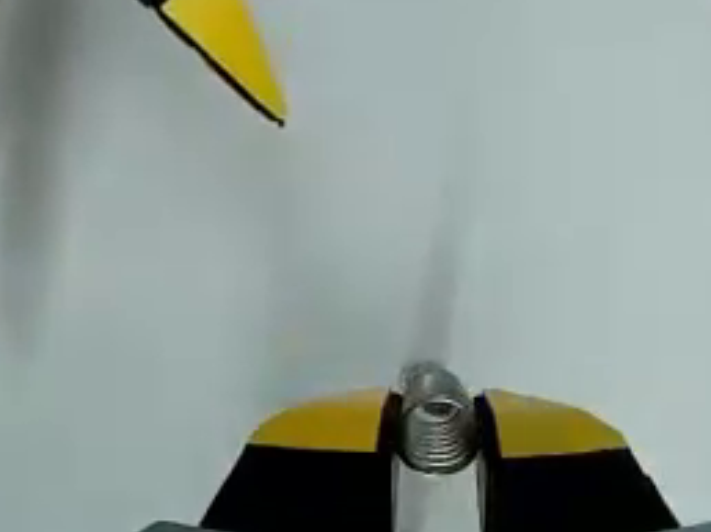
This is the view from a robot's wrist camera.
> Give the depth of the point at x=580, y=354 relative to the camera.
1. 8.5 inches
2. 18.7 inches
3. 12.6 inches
1
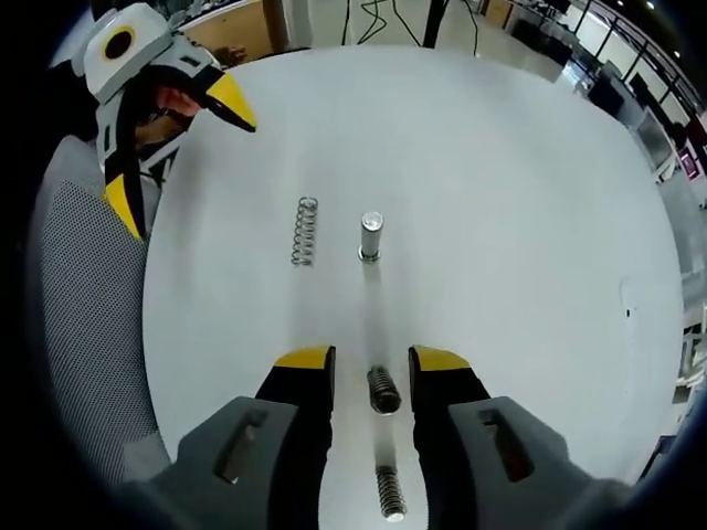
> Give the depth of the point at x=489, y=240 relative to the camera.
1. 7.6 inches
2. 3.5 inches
1
